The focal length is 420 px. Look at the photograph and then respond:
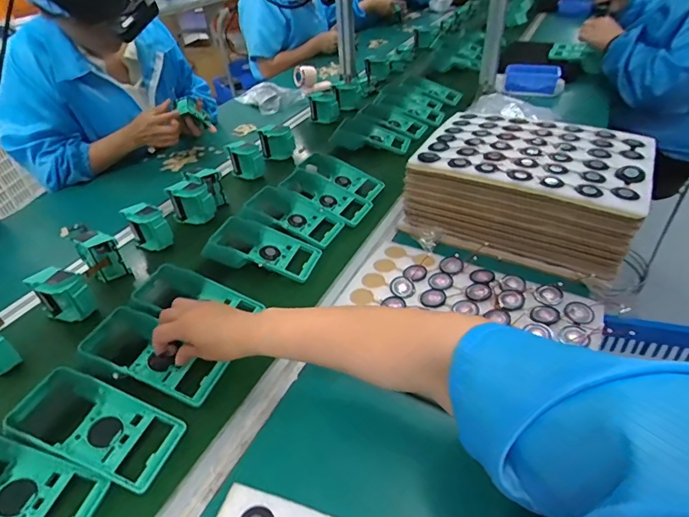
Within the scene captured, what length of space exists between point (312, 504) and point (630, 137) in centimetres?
72.9

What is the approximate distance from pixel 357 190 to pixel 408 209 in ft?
0.620

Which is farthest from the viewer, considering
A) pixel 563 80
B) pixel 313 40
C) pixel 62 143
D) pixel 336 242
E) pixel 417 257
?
pixel 313 40

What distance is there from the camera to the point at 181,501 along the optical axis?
40.5 cm

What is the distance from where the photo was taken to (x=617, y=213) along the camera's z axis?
1.837 ft

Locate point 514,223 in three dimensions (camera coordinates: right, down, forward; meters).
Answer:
(0.258, -0.052, 0.641)

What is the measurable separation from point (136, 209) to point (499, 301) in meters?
0.609

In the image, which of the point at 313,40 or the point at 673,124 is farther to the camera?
the point at 313,40

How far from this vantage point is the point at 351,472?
468mm

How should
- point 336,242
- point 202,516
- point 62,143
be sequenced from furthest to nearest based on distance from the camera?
point 62,143 > point 336,242 > point 202,516

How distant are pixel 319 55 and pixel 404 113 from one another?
0.911 metres

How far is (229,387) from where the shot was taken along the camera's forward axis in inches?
20.00

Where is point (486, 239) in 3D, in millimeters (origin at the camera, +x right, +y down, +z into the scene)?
(226, -30, 673)

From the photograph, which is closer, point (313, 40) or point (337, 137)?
point (337, 137)

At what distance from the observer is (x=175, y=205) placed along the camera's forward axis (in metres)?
0.809

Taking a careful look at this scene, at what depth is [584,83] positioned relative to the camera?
121.3cm

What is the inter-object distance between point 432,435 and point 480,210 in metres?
0.350

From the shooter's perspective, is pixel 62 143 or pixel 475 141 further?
pixel 62 143

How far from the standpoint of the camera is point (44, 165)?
3.088 feet

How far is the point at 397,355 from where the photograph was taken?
0.395 metres

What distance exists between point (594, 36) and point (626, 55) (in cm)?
21.1

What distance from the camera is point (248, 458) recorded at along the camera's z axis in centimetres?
44.0

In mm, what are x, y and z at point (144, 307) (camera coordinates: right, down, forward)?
(-272, 66, 560)
